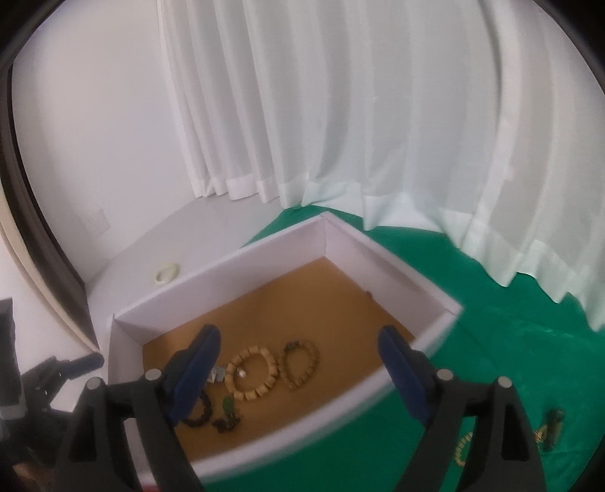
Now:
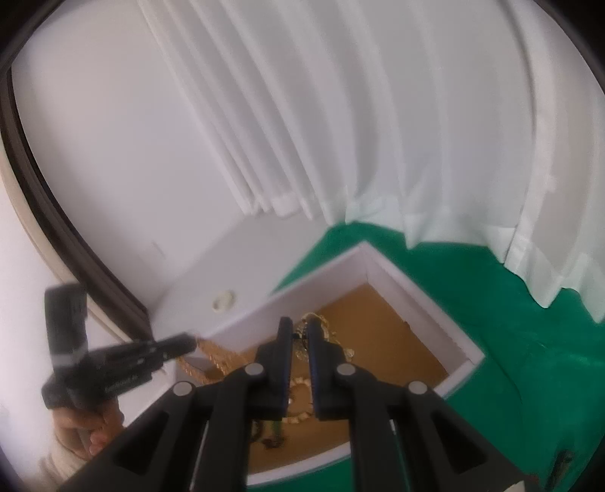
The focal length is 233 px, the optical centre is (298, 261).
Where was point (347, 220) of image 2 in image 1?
[303, 204]
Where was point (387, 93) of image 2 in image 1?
[368, 82]
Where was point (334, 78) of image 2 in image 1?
[321, 64]
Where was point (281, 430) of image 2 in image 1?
[235, 408]
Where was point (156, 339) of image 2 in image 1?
[91, 313]
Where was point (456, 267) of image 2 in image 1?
[414, 249]
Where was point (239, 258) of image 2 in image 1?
[187, 234]
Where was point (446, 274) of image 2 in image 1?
[404, 253]
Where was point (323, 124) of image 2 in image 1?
[297, 107]
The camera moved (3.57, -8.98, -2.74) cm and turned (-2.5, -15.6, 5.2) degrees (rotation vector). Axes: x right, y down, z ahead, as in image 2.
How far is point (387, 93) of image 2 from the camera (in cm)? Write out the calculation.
In image 1: (368, 82)
Lens distortion: too large to triangulate
Depth by eye ~ 31.7 cm
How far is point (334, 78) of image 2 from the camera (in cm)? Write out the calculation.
In image 1: (321, 64)
Lens distortion: too large to triangulate
Depth by eye ~ 37.9 cm
